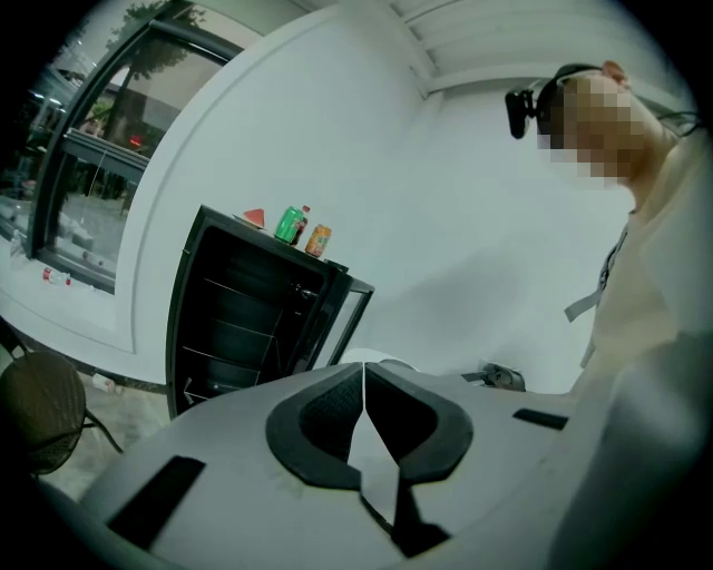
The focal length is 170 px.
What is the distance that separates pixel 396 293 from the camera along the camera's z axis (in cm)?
74.0

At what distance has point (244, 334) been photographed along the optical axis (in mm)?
605

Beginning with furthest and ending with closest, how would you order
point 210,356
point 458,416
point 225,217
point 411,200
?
point 411,200 > point 210,356 > point 225,217 > point 458,416

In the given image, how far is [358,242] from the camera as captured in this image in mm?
856

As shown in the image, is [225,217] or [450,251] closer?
[225,217]

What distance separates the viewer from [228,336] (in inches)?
22.38

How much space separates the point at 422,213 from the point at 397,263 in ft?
0.919

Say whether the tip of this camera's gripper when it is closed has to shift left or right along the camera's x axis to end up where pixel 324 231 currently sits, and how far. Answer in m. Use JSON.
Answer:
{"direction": "left", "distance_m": 0.137}

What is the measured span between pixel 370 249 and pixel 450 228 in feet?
1.369

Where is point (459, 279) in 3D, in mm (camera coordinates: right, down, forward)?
(373, -16, 581)

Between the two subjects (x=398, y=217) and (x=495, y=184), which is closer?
(x=495, y=184)

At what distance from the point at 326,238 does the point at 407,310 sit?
1.409 ft

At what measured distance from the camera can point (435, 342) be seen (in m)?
0.580

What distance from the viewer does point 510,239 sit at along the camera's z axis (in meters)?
0.485

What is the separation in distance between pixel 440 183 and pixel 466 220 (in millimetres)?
276

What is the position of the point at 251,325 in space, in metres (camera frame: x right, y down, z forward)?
(-0.447, 0.170, 0.609)

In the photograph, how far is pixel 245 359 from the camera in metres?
0.632

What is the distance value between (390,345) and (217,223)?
71.3 cm

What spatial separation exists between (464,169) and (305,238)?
2.711 feet

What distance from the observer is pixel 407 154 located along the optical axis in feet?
2.948

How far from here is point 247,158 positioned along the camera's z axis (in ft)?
1.572

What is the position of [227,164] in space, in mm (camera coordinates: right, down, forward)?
(-491, -446, 446)

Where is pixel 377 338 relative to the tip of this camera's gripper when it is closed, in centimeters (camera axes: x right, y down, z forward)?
(6.8, 19.5, 62.9)

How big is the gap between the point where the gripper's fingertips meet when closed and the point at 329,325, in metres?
0.326

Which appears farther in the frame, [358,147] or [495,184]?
[358,147]

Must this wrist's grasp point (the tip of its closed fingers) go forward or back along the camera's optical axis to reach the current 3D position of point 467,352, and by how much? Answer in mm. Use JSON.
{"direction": "forward", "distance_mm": 389}

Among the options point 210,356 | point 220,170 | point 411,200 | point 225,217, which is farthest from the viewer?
point 411,200
